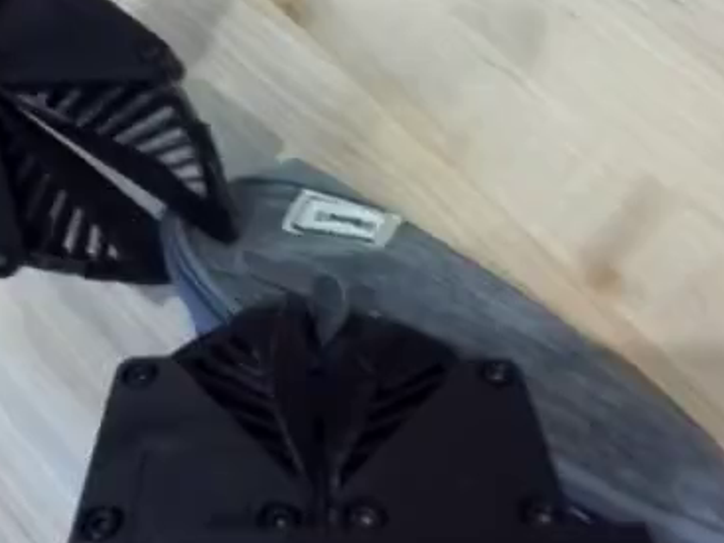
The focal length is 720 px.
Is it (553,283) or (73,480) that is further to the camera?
(73,480)

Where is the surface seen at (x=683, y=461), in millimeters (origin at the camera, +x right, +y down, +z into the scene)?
(95, 56, 222)

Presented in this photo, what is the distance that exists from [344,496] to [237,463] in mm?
20

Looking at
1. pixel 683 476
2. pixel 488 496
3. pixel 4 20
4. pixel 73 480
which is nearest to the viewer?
pixel 488 496

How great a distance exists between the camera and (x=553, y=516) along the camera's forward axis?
0.113m

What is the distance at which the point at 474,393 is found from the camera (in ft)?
0.457

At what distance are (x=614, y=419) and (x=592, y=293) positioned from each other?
0.067m

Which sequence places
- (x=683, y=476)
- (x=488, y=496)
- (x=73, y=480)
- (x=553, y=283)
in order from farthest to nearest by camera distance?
(x=73, y=480), (x=553, y=283), (x=683, y=476), (x=488, y=496)

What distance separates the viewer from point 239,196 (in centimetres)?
25.2

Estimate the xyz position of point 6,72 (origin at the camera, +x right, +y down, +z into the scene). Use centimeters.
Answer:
(-10.1, -5.7, 19.9)

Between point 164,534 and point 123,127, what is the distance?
142mm

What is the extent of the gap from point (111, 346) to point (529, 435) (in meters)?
0.226

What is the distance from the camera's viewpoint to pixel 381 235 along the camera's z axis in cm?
24.3

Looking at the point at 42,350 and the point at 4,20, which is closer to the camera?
the point at 4,20

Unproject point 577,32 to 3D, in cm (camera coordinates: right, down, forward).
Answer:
(8.4, -9.5, 29.1)

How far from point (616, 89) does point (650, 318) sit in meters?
0.089

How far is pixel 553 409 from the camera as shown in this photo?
22.2cm

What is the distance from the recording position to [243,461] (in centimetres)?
12.2

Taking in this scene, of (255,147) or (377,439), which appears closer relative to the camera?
(377,439)

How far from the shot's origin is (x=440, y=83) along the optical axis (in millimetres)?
297

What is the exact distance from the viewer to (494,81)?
11.57 inches

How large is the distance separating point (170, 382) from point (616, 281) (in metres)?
0.193

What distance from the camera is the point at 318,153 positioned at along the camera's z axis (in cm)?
30.2
